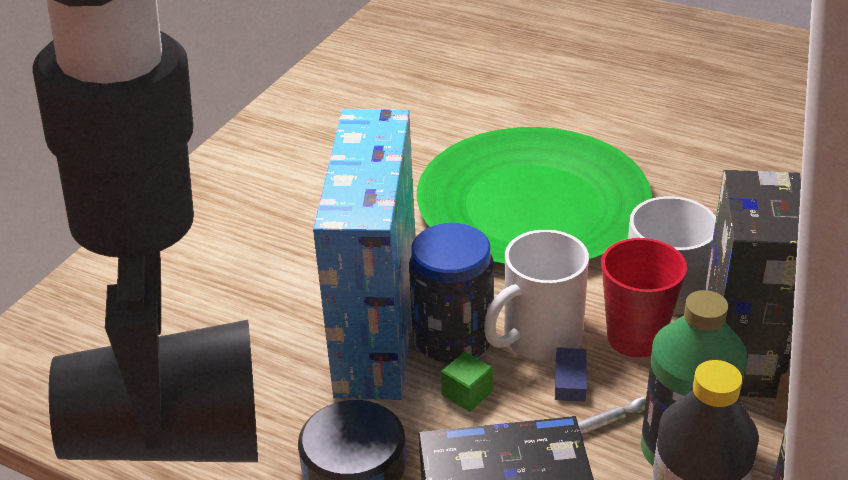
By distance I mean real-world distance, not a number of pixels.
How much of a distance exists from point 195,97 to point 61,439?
7.982 feet

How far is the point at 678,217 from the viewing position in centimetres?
108.0

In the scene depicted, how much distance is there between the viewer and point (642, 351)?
1010 mm

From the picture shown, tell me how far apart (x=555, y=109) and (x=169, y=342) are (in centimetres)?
78.9

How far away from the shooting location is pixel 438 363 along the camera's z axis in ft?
3.343

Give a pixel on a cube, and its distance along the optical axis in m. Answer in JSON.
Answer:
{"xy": [467, 381], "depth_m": 0.957}

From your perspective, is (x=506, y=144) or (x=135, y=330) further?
(x=506, y=144)

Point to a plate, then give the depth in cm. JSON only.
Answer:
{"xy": [534, 187], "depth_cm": 121.3}

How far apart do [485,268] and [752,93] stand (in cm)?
54.3

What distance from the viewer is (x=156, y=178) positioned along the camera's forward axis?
52.3 cm

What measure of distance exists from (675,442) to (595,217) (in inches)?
16.85

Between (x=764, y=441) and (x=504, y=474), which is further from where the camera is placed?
(x=764, y=441)

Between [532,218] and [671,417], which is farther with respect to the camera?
[532,218]

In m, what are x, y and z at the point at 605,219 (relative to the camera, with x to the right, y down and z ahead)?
(0.183, -0.021, 1.161)

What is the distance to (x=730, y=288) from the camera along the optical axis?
90.3cm

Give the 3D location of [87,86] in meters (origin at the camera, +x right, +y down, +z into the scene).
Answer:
(-0.143, -0.065, 0.489)

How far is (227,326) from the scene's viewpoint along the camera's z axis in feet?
2.120

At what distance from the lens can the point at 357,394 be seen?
0.985m

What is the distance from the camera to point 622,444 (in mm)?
939
